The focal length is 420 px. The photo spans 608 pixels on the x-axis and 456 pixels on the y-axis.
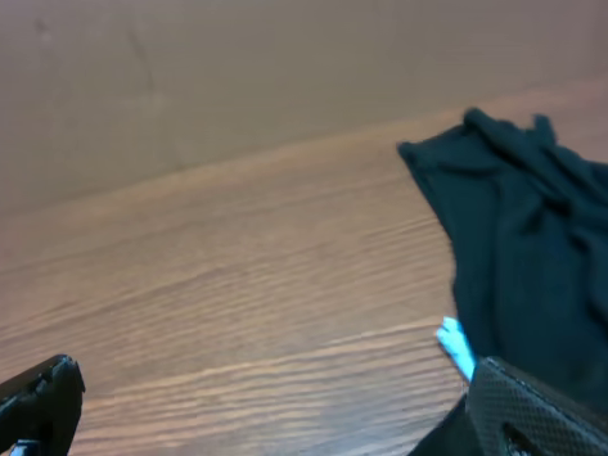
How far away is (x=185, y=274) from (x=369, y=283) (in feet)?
0.602

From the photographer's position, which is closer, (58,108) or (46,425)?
(46,425)

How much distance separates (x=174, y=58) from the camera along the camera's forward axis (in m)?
0.531

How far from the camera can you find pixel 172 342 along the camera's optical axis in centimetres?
34.4

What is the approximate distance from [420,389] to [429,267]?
11.8 cm

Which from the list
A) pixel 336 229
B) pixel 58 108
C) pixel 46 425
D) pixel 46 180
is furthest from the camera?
pixel 46 180

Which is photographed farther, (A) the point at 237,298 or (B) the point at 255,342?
(A) the point at 237,298

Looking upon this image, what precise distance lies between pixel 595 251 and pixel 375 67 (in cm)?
36.8

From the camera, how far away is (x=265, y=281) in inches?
15.22

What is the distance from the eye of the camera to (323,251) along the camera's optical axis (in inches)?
16.12

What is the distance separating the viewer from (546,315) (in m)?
0.307

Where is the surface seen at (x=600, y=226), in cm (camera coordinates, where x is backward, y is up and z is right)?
(-36.3, 0.1, 24.7)

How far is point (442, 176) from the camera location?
1.563 ft

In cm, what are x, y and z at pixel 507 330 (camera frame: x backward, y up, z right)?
(-30.1, -7.2, 14.1)

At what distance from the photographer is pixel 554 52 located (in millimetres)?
620

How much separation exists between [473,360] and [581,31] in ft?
1.844

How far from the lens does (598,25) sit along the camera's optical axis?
0.608 m

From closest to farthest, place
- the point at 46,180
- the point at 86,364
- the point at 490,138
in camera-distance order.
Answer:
the point at 86,364
the point at 490,138
the point at 46,180

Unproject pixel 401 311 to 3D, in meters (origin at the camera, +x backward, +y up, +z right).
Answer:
(-0.332, -0.065, 0.076)

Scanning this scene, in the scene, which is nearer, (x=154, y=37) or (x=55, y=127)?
(x=154, y=37)

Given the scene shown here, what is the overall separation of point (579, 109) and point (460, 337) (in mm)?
413

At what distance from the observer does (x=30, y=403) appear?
72 mm

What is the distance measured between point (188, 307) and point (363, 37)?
41.9 cm
